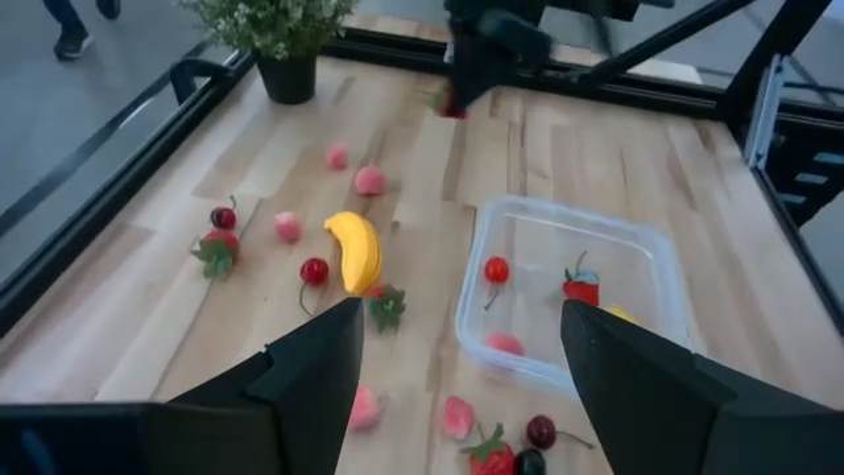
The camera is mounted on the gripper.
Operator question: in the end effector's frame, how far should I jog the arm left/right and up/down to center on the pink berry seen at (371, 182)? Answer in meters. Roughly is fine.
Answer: 0.07 m to the left and 0.04 m down
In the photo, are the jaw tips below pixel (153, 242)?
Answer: yes
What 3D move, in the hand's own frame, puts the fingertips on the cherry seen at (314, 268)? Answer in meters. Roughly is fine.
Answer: 0.11 m to the left, 0.10 m down and 0.25 m forward
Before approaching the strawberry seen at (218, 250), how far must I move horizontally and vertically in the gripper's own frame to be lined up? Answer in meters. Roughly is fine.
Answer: 0.20 m to the left and 0.08 m down
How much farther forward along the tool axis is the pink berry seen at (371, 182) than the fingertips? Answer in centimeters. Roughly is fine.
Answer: approximately 36 cm
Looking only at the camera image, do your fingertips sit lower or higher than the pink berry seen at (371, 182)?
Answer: lower
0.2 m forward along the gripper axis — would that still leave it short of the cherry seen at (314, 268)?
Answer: yes
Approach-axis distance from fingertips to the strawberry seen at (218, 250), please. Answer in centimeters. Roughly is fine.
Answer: approximately 26 cm
